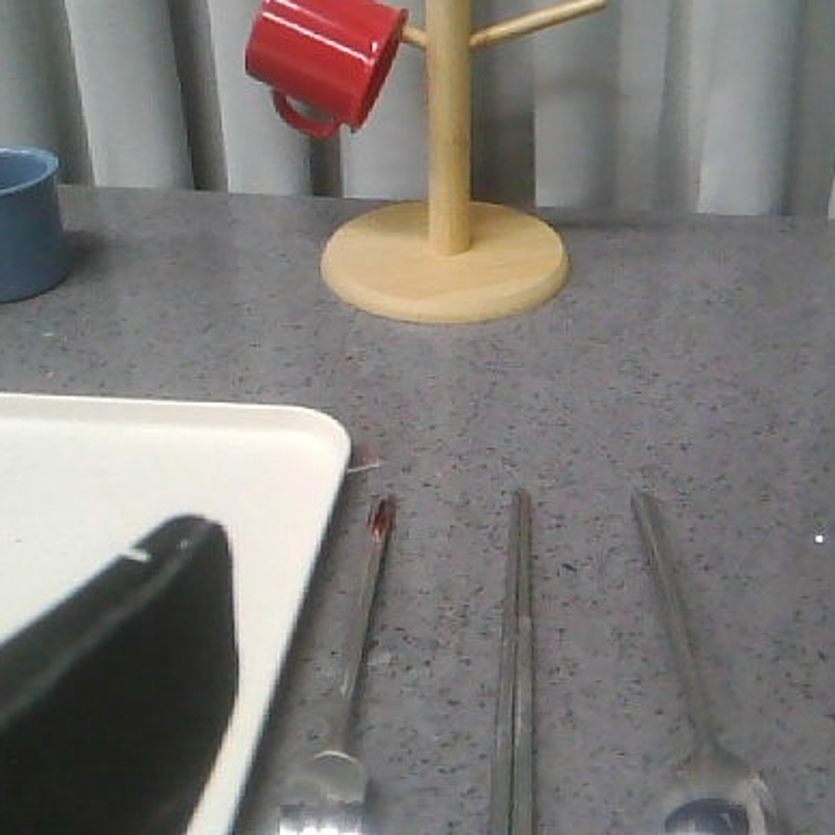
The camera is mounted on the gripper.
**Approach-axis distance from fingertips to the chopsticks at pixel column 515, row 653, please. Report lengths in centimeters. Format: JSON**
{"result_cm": 21.3}

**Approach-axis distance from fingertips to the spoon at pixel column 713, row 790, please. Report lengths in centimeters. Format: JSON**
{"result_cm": 16.2}

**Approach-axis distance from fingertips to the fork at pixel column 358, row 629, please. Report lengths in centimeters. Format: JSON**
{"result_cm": 22.0}

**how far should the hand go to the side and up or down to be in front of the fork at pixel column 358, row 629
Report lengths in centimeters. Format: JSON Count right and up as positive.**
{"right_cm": -7.4, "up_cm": -17.9}

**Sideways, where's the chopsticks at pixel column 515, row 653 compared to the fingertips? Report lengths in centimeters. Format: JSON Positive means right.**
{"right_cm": -1.7}

